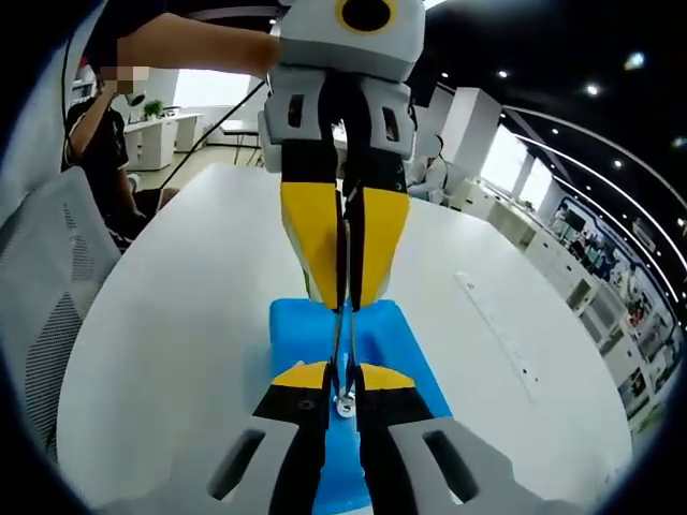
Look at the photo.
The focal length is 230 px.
Question: What depth would a depth sensor at the camera report for pixel (183, 111)? Answer in a sentence.
Answer: It's about 108.6 in away.

Question: Could you estimate how far pixel (450, 315) is from the camera? Tell me briefly.
Answer: Around 12.1 in.

Question: Is the gap between the camera and pixel (371, 216) smaller than 5.3 in?
Answer: yes

Question: Estimate the distance that separates pixel (474, 403) and pixel (161, 226). Answer in a sentence.
Answer: I'd say 20.2 in.

Question: Is the separation between pixel (474, 403) and the camera under 3 in?
Answer: no

Question: So how far is pixel (183, 111) from pixel (371, 216)? Answer in a sentence.
Answer: That's roughly 197.7 in.

